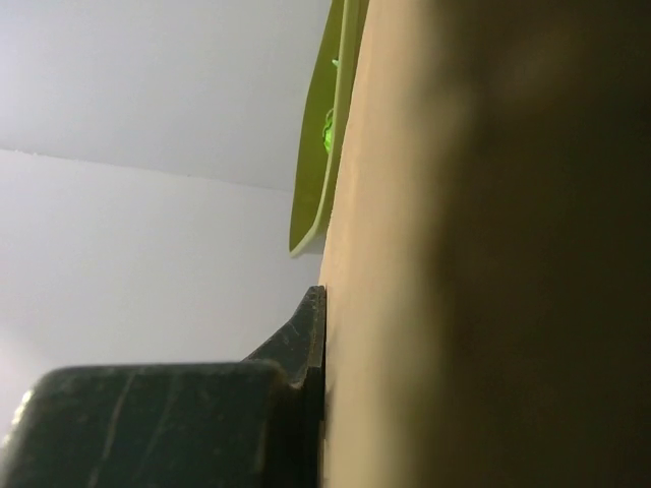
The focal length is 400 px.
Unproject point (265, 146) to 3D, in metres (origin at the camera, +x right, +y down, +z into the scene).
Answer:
(-0.130, -0.198, 0.766)

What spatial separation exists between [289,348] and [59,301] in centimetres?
79.1

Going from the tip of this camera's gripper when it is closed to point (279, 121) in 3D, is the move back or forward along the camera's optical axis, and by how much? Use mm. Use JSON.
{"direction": "forward", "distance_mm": 550}

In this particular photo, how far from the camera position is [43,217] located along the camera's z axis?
0.762 meters

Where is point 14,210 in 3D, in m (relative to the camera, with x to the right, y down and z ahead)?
(-0.610, -0.075, 0.756)

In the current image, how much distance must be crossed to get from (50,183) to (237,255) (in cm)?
39.9

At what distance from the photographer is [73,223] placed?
30.34 inches

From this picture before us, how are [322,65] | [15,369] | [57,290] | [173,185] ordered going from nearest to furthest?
[322,65] < [15,369] < [57,290] < [173,185]

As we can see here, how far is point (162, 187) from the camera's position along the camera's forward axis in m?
0.839

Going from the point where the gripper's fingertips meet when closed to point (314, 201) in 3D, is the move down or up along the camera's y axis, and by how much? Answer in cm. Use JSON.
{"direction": "up", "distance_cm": 9.9}

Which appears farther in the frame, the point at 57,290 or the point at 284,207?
the point at 284,207

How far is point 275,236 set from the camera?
0.850 metres

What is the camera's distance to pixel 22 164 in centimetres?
79.4

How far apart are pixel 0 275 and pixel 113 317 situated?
0.697 ft

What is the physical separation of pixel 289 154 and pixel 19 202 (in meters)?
0.529

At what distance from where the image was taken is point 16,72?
0.616m

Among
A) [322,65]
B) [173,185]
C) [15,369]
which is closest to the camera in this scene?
[322,65]

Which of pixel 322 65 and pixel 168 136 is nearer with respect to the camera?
pixel 322 65

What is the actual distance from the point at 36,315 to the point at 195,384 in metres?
0.844

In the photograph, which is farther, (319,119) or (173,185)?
(173,185)

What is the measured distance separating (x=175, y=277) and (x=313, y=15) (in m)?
0.521

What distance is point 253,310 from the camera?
0.778m

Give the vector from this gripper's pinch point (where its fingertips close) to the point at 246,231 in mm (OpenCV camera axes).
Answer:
(-181, -58, 691)

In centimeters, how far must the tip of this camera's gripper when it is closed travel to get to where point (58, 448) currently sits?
12.1

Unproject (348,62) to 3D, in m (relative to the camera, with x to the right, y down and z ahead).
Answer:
(0.011, -0.147, 0.311)

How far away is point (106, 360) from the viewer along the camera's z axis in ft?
2.267

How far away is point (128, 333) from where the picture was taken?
2.347ft
